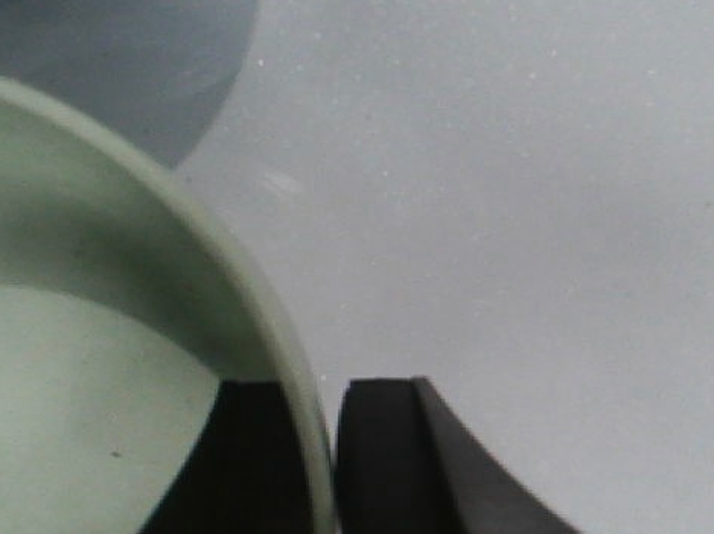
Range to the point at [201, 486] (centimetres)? 8.7
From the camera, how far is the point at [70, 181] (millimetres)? 138
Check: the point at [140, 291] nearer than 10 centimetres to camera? nope
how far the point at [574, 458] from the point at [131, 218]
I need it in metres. 0.108
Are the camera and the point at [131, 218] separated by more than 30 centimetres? nope
